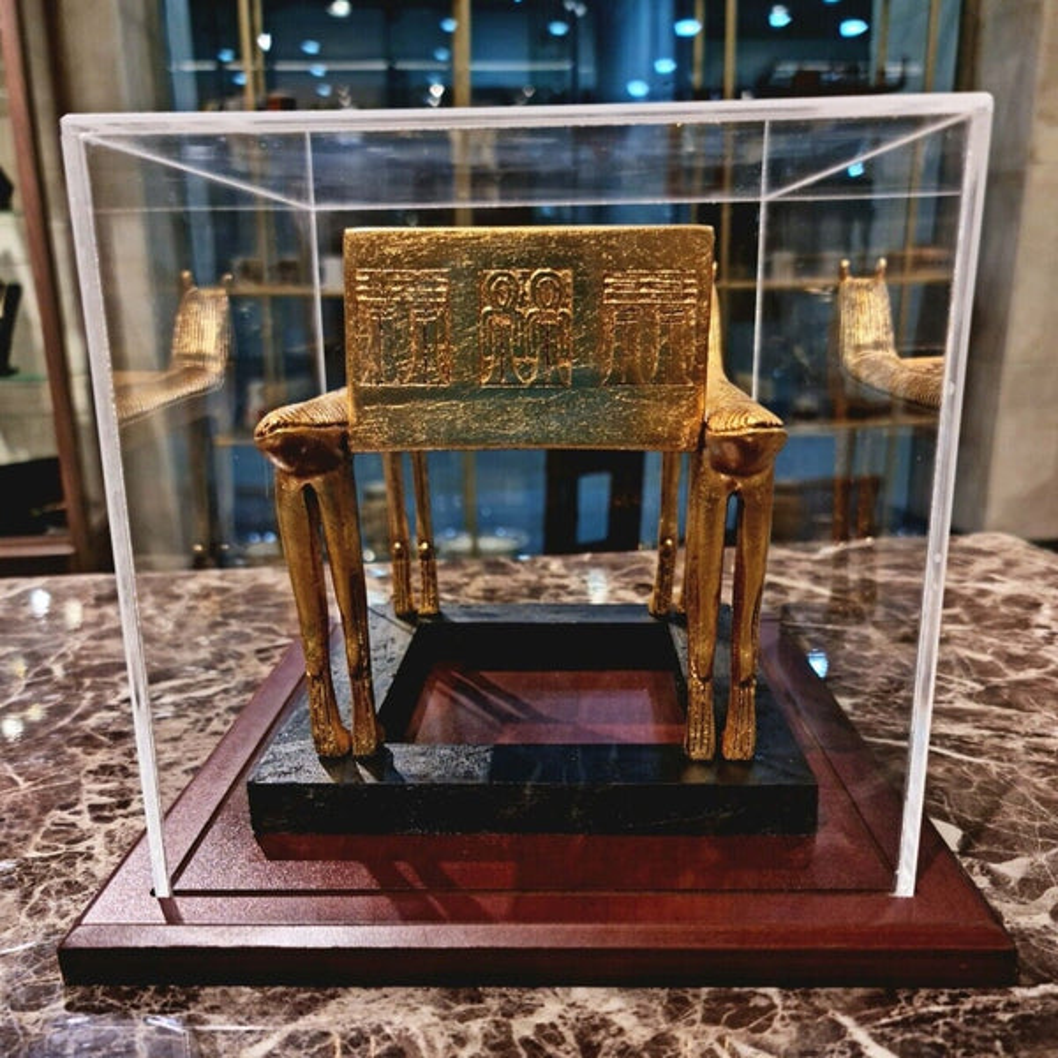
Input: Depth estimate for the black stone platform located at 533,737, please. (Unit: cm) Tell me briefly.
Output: It's 38.0 cm away.
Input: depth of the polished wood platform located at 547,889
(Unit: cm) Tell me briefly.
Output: Roughly 32.2 cm.
